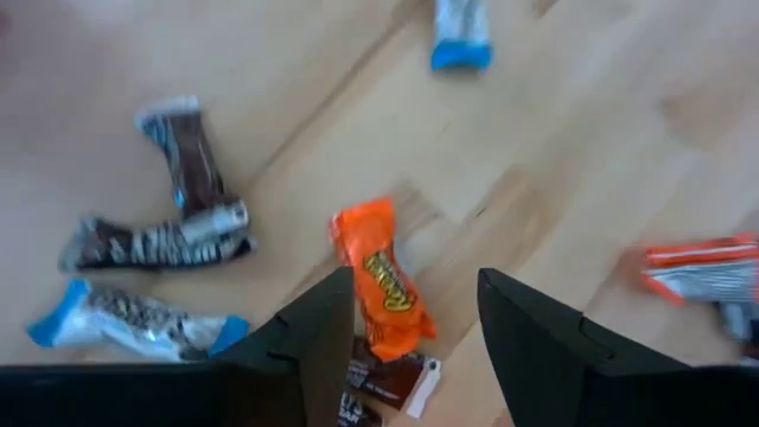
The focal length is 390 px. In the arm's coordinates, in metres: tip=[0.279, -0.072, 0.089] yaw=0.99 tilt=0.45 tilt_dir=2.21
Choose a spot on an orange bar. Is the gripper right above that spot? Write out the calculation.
Orange bar: pixel (386, 282)
Where the gripper would land: (377, 267)
Gap right in the picture: about 0.004 m
Gap up in the picture: about -0.007 m
Picture right, in the arm's axes = (cos(yaw), sin(yaw)) = (cos(0.99), sin(0.99)) = (0.549, 0.836)
Picture up, in the arm's axes = (-sin(yaw), cos(yaw)) = (-0.836, 0.549)
Move = gap right * picture right + gap up * picture up = 0.004 * (0.549, 0.836) + (-0.007) * (-0.836, 0.549) = (0.008, 0.000) m
New position = tip + move = (0.279, -0.072) + (0.008, 0.000) = (0.287, -0.072) m
Length of the move = sqrt(0.008^2 + 0.000^2) = 0.008 m
Lined up (within 0.02 m)? 0.008 < 0.02, so yes
